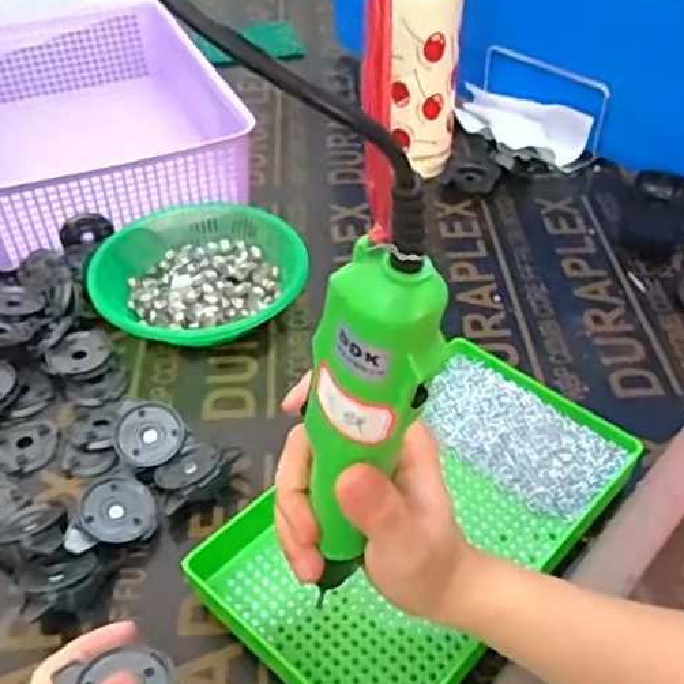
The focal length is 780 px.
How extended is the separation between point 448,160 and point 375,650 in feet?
1.631

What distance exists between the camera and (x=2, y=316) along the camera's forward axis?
0.595m

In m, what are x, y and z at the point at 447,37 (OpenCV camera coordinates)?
(0.093, -0.265, 0.680)

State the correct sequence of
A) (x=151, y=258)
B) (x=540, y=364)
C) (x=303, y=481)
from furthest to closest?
(x=151, y=258)
(x=540, y=364)
(x=303, y=481)

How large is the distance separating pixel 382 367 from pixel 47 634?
0.303 m

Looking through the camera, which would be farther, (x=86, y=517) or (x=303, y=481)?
(x=86, y=517)

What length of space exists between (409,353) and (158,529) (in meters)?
0.296

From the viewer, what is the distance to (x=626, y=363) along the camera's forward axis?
0.581m

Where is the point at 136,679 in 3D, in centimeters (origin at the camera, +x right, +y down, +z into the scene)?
(-9.2, 15.2, 36.0)

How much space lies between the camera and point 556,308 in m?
0.629

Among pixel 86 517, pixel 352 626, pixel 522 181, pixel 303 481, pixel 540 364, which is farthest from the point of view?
pixel 522 181

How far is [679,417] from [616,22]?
0.421 metres

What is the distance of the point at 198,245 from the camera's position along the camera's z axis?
26.20 inches

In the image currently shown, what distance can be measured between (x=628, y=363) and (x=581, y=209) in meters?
0.207

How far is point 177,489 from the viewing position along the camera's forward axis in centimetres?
48.6

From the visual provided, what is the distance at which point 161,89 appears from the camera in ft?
2.991

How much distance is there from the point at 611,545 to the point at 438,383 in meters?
0.153

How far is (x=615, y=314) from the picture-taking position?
24.62 inches

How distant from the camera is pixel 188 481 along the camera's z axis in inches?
19.18

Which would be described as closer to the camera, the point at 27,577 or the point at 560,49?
the point at 27,577

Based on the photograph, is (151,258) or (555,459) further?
(151,258)

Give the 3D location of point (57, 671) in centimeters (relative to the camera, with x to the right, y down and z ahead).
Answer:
(-12.9, 15.0, 36.5)

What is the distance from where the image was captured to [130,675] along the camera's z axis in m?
0.359
